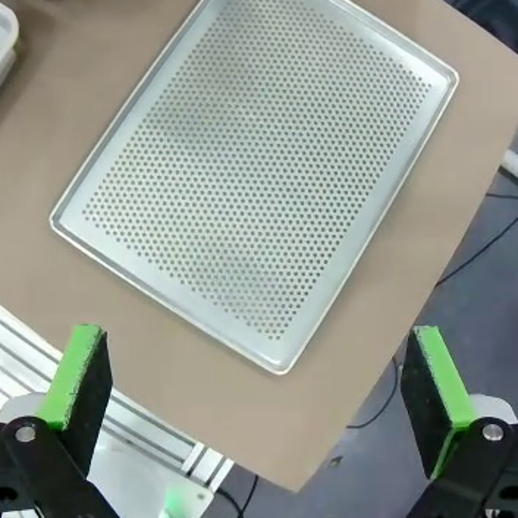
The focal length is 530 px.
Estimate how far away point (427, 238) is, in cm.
58.7
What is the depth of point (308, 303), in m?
0.57
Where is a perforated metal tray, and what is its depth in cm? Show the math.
Pixel: (256, 151)
Edge pixels: (162, 304), (356, 6)
Span in the image = √((356 - 162)² + (304 - 6)²) = 356 px
Actual span ≈ 41.1 cm
Distance = focal length · actual span / span in the image = 530 · 41.1 / 356 = 61.2 cm
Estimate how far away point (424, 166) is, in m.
0.59
